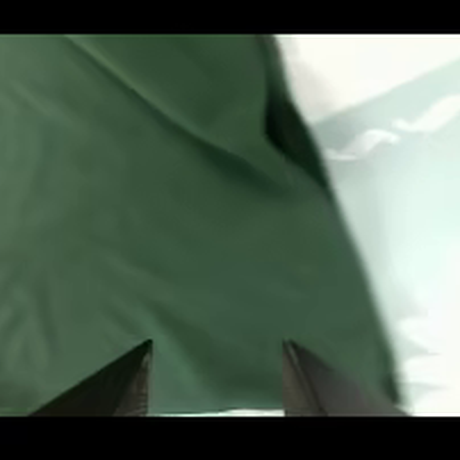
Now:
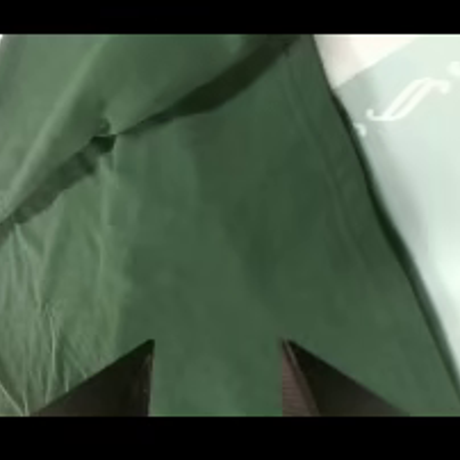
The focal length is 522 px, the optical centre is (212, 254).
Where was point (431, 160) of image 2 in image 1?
[363, 194]
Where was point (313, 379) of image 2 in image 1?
on the gripper
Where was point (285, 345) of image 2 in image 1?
on the gripper
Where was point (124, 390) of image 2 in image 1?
on the gripper
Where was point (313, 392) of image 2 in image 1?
on the gripper
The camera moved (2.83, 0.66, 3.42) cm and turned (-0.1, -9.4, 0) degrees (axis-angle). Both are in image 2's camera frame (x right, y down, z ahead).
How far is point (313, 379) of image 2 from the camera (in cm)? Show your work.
In image 1: it moves with the camera, so can't triangulate
Depth ≈ 15.6 cm
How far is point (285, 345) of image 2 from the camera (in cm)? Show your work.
In image 1: it moves with the camera, so can't triangulate
Depth ≈ 19.1 cm
